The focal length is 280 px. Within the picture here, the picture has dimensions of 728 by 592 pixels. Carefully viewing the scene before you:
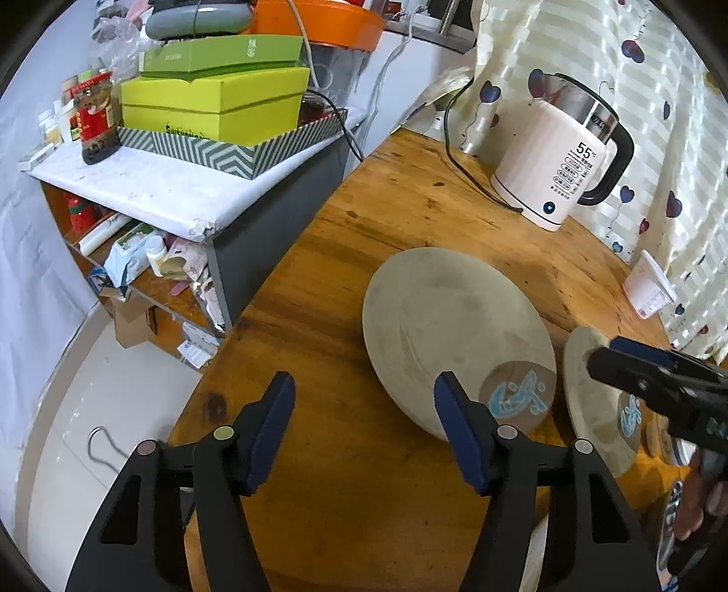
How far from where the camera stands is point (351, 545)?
0.327 feet

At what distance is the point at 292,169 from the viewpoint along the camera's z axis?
29.6 centimetres

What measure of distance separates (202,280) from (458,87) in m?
0.555

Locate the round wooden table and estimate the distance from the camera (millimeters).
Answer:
[410, 191], 294 millimeters

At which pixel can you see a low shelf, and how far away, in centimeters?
(150,191), 20.7 centimeters

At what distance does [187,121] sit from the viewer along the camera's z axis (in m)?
0.209

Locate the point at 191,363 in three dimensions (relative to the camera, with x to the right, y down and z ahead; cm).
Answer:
(-48.2, 16.1, 67.5)

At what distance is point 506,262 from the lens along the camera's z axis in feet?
0.862

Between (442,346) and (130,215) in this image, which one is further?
(130,215)

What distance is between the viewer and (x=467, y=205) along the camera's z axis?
0.314m

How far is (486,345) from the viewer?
0.179 m

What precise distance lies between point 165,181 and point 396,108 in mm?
473

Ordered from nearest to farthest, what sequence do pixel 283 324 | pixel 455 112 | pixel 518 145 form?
pixel 283 324, pixel 518 145, pixel 455 112

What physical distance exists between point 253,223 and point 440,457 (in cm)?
29.6

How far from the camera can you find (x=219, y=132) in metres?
0.212

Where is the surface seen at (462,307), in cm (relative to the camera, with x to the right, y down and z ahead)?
(7.2, 0.1, 19.2)

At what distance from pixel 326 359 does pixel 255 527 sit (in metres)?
0.102

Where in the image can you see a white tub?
(651, 292)

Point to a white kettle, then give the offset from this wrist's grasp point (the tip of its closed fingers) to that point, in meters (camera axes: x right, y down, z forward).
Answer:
[560,169], offset (0.277, -0.226, 0.153)

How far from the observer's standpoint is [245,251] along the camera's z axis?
0.312 m
